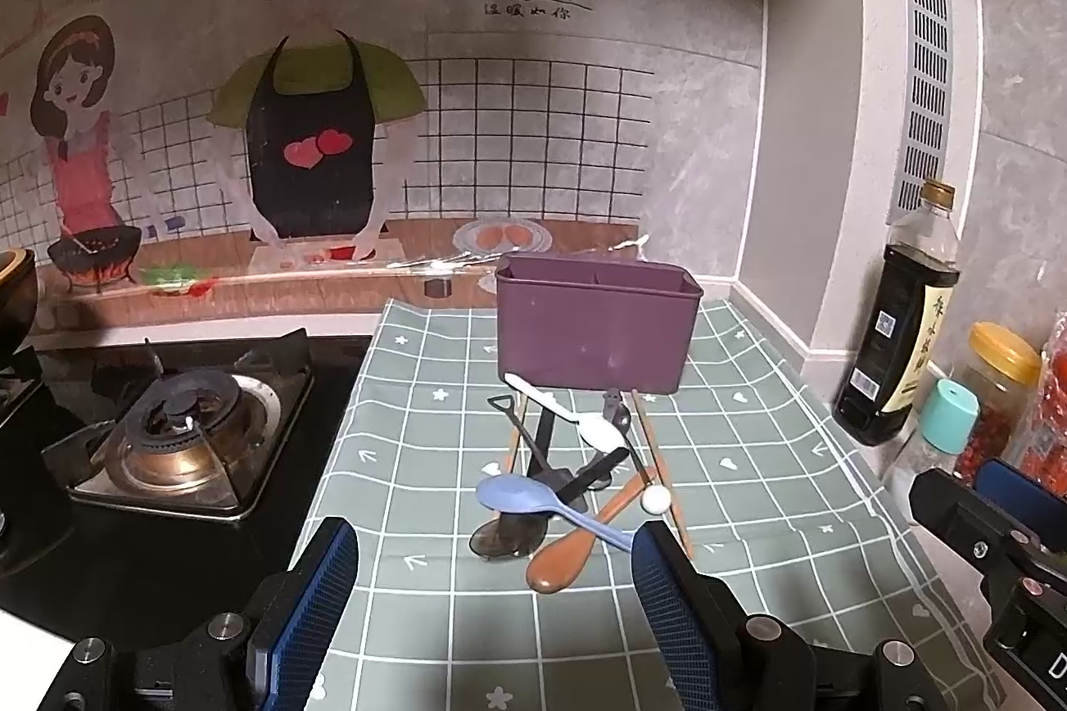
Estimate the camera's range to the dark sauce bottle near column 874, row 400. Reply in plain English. Along the camera's viewing axis, the dark sauce bottle near column 874, row 400 is 14.9 in out.
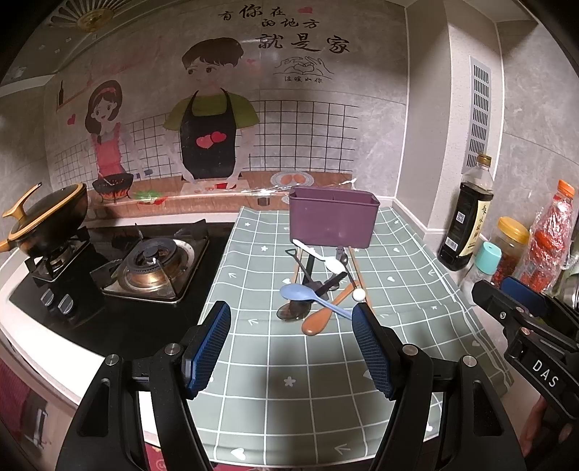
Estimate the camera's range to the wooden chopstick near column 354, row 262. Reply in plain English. Along the camera's viewing axis, the wooden chopstick near column 354, row 262 is 16.9 in out.
